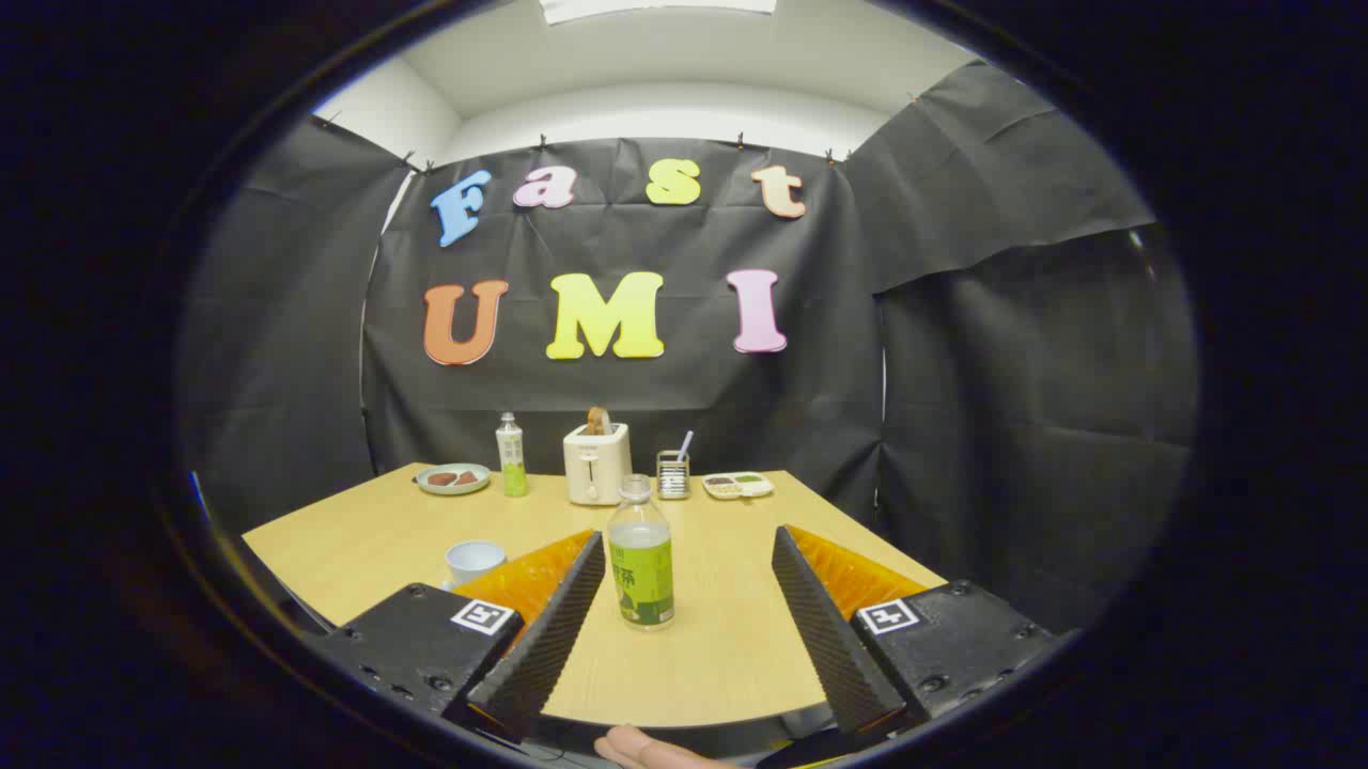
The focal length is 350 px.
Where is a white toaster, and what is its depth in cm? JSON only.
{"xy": [596, 461], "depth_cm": 67.0}
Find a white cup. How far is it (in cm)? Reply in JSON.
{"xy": [473, 559], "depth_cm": 28.8}
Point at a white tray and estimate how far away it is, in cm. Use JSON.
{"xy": [737, 486], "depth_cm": 76.6}
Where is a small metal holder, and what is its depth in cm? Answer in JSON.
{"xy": [672, 474], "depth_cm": 76.3}
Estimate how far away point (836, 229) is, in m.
1.03
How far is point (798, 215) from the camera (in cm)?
103.2
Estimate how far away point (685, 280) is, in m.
1.03
